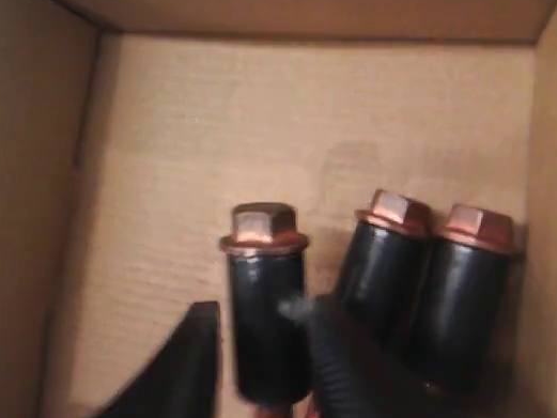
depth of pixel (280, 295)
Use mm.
108mm
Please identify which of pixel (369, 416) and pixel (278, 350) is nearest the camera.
pixel (369, 416)
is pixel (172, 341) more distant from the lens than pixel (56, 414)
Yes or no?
no
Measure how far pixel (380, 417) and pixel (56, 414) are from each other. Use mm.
147mm
